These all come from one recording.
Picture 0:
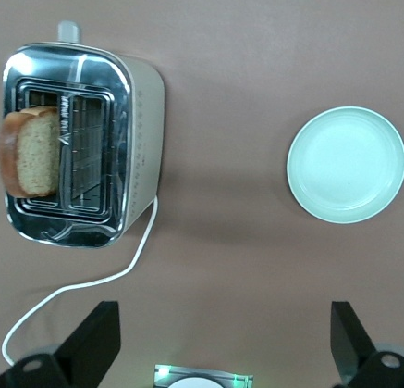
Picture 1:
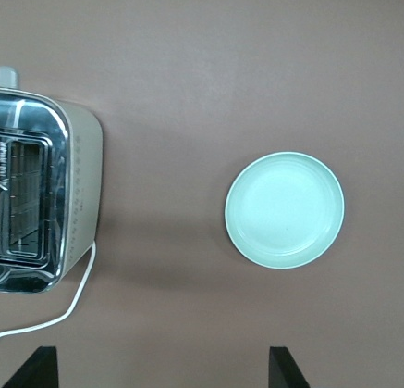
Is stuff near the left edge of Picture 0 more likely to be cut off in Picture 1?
yes
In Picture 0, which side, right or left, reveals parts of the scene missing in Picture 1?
left
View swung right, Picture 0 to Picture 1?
yes
